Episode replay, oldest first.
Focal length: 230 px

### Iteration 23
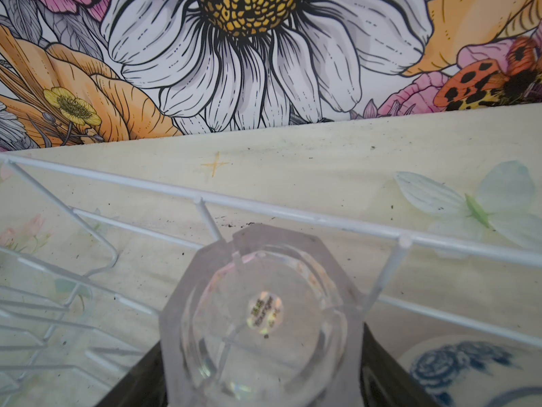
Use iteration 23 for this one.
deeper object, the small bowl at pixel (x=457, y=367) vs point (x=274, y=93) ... point (x=274, y=93)
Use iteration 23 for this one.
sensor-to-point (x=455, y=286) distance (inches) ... 6.6

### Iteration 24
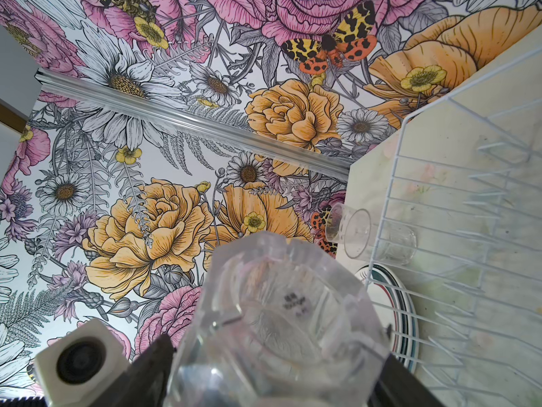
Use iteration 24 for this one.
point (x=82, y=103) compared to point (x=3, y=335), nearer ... point (x=3, y=335)
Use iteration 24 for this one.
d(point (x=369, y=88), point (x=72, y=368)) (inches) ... 21.4
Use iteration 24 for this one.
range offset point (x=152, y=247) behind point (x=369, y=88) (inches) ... 6.8
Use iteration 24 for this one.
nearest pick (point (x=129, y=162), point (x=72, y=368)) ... point (x=72, y=368)
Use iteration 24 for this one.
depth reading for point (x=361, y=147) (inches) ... 26.1
